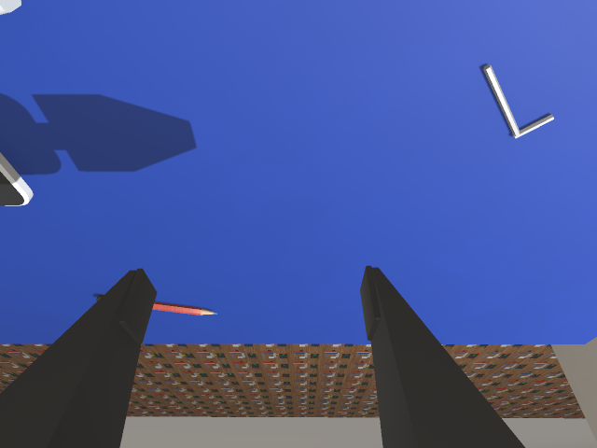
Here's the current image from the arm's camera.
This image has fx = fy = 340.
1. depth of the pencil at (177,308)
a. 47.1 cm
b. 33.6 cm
b
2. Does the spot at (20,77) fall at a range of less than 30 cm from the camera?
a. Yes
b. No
a
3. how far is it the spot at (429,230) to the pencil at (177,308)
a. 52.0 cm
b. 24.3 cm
b
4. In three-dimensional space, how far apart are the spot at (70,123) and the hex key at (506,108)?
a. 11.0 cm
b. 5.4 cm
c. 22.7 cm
c
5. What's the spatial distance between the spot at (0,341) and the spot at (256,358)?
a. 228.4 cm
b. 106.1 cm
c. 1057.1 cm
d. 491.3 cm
a
